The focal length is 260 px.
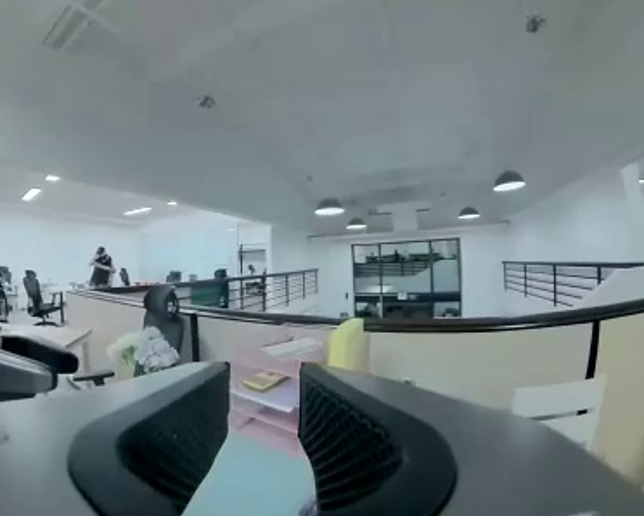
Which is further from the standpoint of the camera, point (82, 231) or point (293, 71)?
point (82, 231)

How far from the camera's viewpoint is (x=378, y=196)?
7.089 metres

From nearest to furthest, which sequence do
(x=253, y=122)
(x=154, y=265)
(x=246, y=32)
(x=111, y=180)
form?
(x=246, y=32)
(x=111, y=180)
(x=253, y=122)
(x=154, y=265)

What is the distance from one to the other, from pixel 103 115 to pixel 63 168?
2.521ft

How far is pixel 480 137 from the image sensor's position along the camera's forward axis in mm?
4544

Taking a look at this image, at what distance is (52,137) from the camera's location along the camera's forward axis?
1536 mm

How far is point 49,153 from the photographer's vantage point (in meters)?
1.549

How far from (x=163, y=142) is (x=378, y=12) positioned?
9.772ft

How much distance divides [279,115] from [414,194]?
468.5 cm

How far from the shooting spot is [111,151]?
2.199m

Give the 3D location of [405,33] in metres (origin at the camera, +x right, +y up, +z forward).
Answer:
(1.049, 2.391, 2.304)

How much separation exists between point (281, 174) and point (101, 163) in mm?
3749

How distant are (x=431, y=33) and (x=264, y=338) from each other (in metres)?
3.405

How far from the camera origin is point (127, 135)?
2.317 meters

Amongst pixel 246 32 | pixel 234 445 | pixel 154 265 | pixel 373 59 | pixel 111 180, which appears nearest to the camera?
pixel 234 445

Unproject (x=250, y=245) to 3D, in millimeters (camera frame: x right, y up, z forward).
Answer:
(-1638, 291, 5814)

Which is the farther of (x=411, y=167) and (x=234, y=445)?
(x=411, y=167)

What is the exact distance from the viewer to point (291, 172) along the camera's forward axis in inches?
220.05

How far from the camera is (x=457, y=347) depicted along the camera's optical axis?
95.9 centimetres

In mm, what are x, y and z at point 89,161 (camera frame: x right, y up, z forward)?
(-2480, 1030, 1989)

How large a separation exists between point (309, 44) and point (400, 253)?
5.675m

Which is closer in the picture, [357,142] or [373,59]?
[373,59]

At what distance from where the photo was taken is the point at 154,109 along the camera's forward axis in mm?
2515
